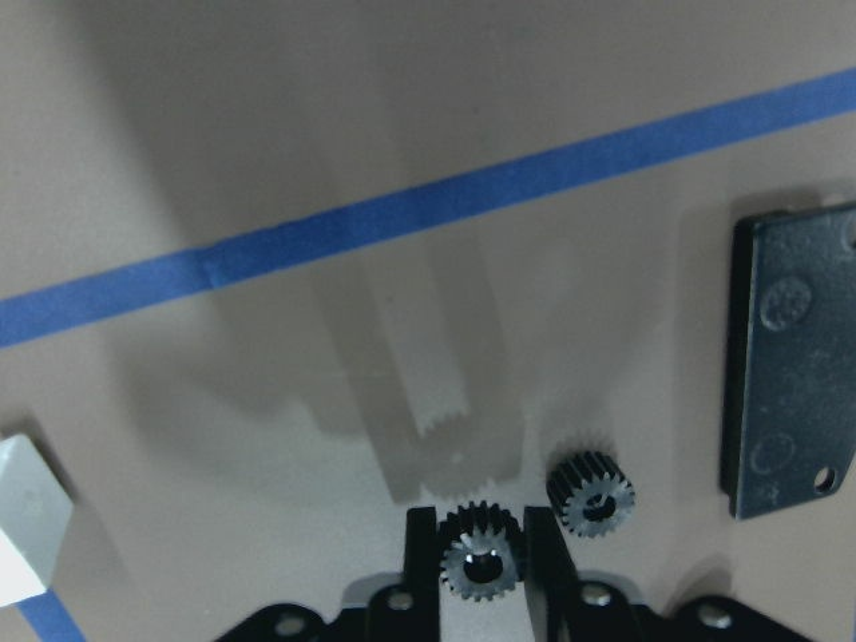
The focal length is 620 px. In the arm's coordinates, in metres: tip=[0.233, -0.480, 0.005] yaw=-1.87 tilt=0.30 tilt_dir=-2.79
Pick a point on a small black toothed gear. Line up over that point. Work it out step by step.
Small black toothed gear: at (593, 498)
Where the gripper would land: (479, 545)
Gap right in the image: about 0.034 m
Gap up in the image: about 0.004 m
Image right, in the arm's axes = (cos(yaw), sin(yaw)) = (cos(-1.87), sin(-1.87)) = (-0.295, -0.956)
Image up, in the arm's axes = (-sin(yaw), cos(yaw)) = (0.956, -0.295)
Move = gap right * image right + gap up * image up = 0.034 * (-0.295, -0.956) + 0.004 * (0.956, -0.295) = (-0.006, -0.034) m
Target = tip + move = (0.233, -0.480) + (-0.006, -0.034) = (0.227, -0.514) m
Length of the move = sqrt((-0.006)^2 + (-0.034)^2) = 0.035 m
Lined up before the move (within 0.02 m)? 0.035 >= 0.02, so no
